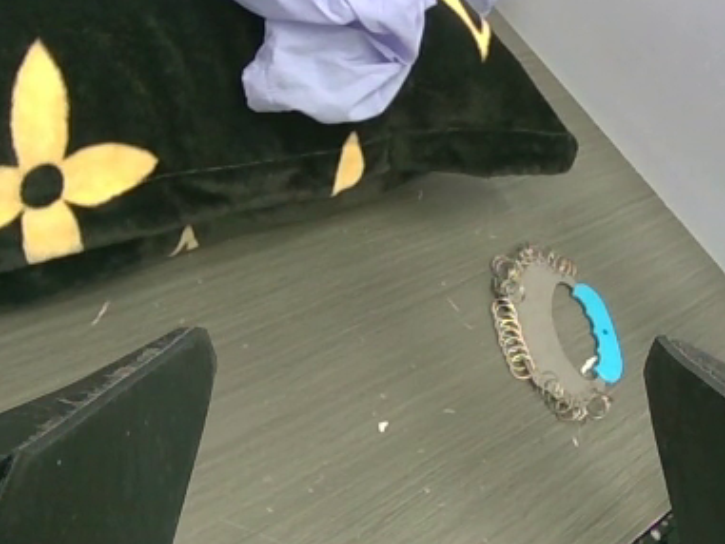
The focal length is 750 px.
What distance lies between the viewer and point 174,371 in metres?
0.130

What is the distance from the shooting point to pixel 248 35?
54.3cm

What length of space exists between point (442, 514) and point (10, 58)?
44.3 cm

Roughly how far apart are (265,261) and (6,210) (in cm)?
24.0

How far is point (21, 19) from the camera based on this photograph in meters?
0.476

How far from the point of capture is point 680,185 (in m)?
0.932

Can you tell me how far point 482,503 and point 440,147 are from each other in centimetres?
31.0

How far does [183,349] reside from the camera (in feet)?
0.444

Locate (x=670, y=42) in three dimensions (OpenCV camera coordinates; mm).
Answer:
(393, -293, 911)

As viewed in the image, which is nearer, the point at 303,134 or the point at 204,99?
the point at 204,99

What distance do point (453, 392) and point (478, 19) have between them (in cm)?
33.4

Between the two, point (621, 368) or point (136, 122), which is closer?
point (136, 122)

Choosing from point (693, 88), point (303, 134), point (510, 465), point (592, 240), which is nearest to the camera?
point (303, 134)

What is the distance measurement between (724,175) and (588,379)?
1.234ft

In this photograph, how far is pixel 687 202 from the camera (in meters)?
0.924

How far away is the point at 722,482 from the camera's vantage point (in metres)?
0.105

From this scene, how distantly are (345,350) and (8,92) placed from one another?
32.5cm

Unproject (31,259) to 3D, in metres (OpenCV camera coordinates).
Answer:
(-0.213, -0.008, 0.505)

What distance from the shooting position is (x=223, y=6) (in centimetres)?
53.8

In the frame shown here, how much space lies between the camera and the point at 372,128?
62.8 centimetres

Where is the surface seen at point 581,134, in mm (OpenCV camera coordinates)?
(287, -181, 955)

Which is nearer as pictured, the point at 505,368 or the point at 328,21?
the point at 328,21

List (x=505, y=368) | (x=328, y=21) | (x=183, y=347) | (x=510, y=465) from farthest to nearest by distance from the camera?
1. (x=505, y=368)
2. (x=510, y=465)
3. (x=328, y=21)
4. (x=183, y=347)
